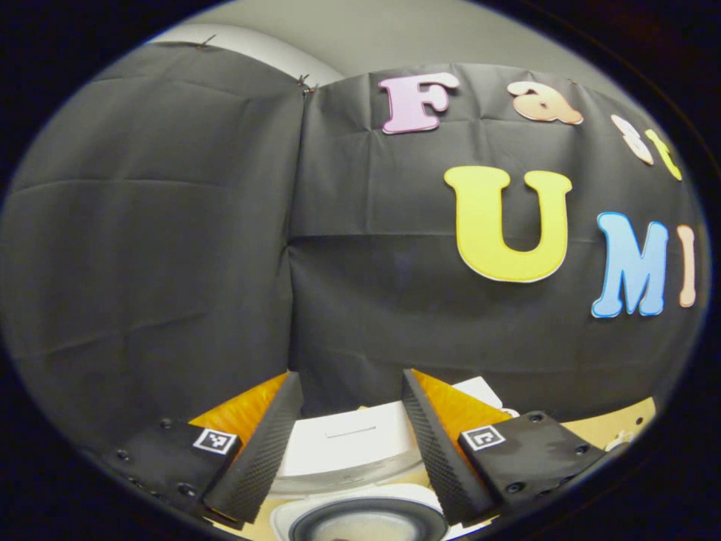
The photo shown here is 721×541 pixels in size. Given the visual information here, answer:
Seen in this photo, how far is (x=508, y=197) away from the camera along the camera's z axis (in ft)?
1.698

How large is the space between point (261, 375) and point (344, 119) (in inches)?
41.79

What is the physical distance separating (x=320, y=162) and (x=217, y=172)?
1.183 ft

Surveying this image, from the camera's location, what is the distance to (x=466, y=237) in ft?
1.842

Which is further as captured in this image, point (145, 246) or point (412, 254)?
point (412, 254)

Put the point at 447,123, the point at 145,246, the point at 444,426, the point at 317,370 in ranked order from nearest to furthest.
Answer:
the point at 444,426 → the point at 145,246 → the point at 447,123 → the point at 317,370

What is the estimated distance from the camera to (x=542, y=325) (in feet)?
1.543

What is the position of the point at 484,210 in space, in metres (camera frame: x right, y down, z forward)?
(0.317, -0.175, 0.538)

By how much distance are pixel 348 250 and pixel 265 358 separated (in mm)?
477

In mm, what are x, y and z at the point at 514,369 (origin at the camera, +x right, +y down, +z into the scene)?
(424, 301, 504)

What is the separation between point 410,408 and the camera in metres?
0.119

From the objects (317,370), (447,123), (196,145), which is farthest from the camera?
(317,370)

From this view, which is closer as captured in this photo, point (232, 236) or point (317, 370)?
point (232, 236)

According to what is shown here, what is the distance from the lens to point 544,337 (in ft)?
1.526

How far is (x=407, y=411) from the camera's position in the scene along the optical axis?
12.5 cm

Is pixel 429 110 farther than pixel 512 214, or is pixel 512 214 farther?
pixel 429 110

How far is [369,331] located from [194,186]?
2.210 ft

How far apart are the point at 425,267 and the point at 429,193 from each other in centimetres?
23.0

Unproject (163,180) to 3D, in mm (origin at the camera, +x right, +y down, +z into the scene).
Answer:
(-479, -256, 400)

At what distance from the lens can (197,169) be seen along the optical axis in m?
0.475

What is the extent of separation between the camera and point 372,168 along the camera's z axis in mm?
676

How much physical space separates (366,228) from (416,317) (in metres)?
0.314

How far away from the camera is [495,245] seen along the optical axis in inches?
20.87
